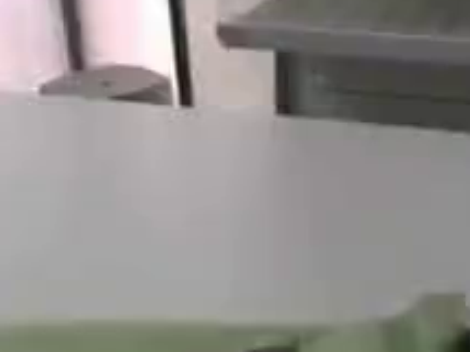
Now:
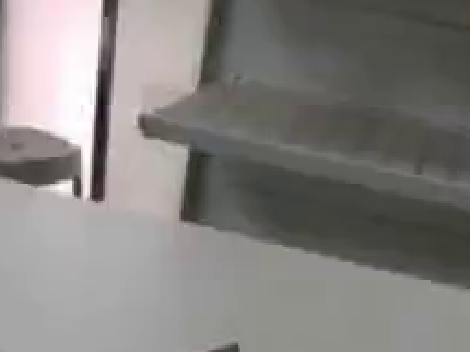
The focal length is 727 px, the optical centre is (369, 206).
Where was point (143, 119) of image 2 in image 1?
[221, 28]
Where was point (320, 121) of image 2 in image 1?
[408, 4]
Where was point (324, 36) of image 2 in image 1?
out of view
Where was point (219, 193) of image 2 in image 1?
[314, 99]
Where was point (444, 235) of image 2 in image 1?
out of view
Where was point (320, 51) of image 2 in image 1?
out of view
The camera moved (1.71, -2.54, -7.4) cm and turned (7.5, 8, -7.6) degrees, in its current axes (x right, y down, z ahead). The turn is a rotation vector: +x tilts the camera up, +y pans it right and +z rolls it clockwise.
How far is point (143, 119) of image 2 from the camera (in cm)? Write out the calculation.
In image 1: (221, 28)
Lens distortion: small
Corrected for the turn = (221, 28) rotated by (-7.5, -8, 7.6) degrees = (136, 97)
Parallax in y = 97 - 119 = -22 px
Pixels from centre = 97 - 206 = -109 px
Depth = (focal length * move down - pixels from centre * move ahead) / parallax = (727 * (-2.54) - (-109) * (-7.4)) / (-22) = (-1846.58 - 806.6) / (-22) = -2653.18 / (-22) = 120.6 cm
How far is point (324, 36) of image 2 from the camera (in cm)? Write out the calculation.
In image 1: out of view, so can't triangulate
Depth: about 149.5 cm
